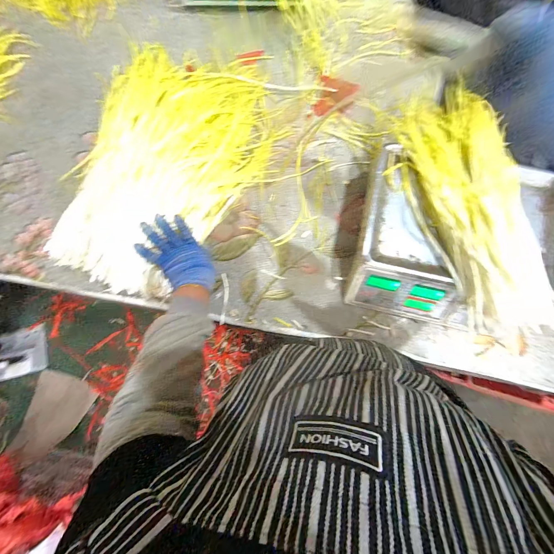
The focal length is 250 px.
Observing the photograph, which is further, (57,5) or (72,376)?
(72,376)

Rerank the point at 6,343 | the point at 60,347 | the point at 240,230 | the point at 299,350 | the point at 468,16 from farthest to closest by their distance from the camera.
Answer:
the point at 60,347, the point at 6,343, the point at 468,16, the point at 240,230, the point at 299,350

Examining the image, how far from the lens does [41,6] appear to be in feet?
1.956

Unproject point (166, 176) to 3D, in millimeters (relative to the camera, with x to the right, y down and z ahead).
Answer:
(-218, -197, 497)

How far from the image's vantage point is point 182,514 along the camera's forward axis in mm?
175

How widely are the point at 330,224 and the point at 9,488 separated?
158.9cm

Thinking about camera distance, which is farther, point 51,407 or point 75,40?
point 51,407

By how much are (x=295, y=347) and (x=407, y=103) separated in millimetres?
505

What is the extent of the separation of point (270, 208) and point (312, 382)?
0.402 m

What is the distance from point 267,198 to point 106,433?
1.617 feet

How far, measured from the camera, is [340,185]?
1.891ft

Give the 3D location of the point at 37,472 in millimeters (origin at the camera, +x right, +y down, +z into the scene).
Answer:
(-1038, 847, 1094)

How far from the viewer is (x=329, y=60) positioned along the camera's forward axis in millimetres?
590

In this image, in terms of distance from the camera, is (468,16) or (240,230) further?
(468,16)

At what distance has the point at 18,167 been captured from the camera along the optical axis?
557 mm

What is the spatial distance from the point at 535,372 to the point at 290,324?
49.9 cm

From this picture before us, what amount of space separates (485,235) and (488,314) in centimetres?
13.3

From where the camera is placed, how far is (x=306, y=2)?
553 millimetres

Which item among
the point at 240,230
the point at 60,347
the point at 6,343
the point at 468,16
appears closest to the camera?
the point at 240,230

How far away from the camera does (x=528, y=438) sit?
1.349 metres

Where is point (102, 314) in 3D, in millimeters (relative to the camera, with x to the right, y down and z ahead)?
(-1000, 214, 1450)

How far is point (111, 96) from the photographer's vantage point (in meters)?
0.543

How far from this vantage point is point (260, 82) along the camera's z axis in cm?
57.5
